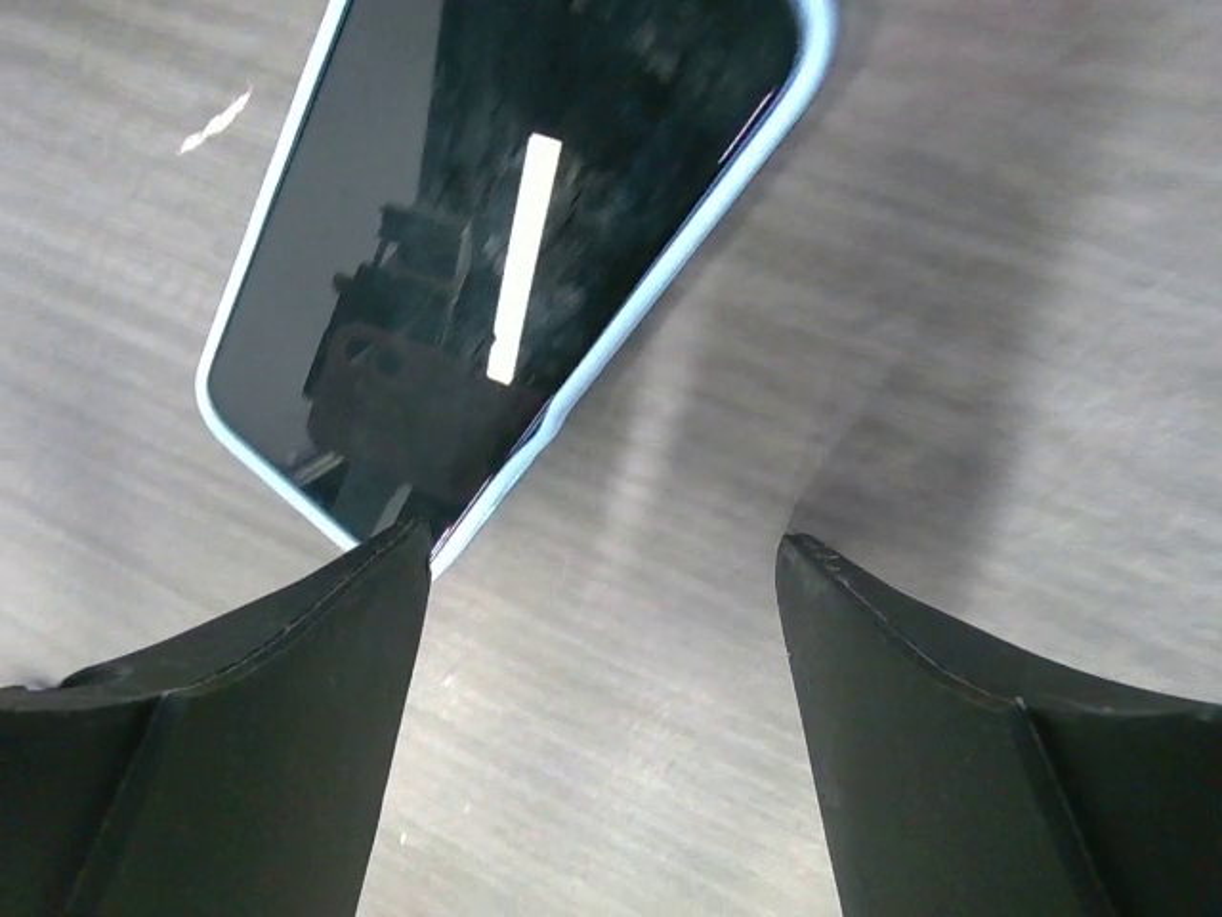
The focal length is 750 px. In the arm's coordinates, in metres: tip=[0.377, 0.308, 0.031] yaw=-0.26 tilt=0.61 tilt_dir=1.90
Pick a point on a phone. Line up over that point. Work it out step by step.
Phone: at (499, 176)
Where the gripper would land: (624, 518)
Gap right in the image ≈ -0.019 m
Gap up in the image ≈ 0.069 m
Image right, in the arm's axes = (cos(yaw), sin(yaw)) = (cos(-0.26), sin(-0.26)) = (0.966, -0.257)
Image up, in the arm's axes = (-sin(yaw), cos(yaw)) = (0.257, 0.966)
Move = gap right × image right + gap up × image up = -0.019 × (0.966, -0.257) + 0.069 × (0.257, 0.966) = (-0.001, 0.072) m
New position = tip + move = (0.377, 0.308) + (-0.001, 0.072) = (0.376, 0.380) m
Length of the move = √((-0.001)² + 0.072²) = 0.072 m
Lined up already (within 0.02 m)? 0.072 ≥ 0.02, so no
